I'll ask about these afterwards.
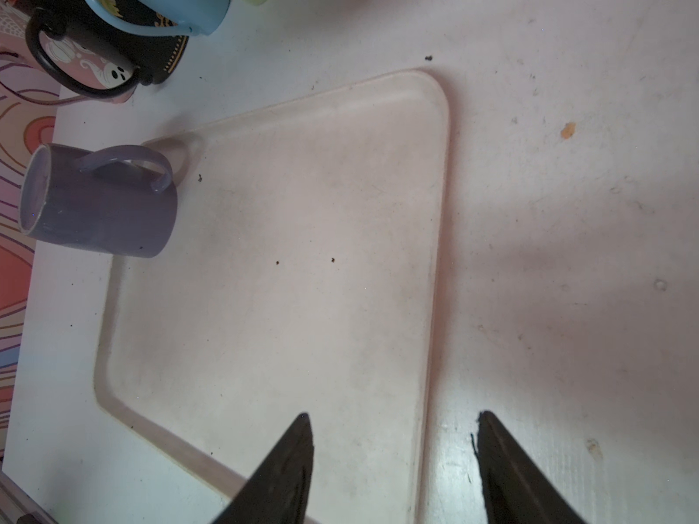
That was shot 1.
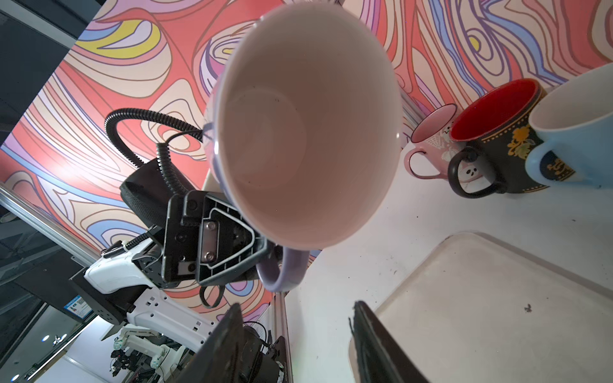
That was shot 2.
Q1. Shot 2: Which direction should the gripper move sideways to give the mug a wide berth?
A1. left

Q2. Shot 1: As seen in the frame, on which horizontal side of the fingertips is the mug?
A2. left

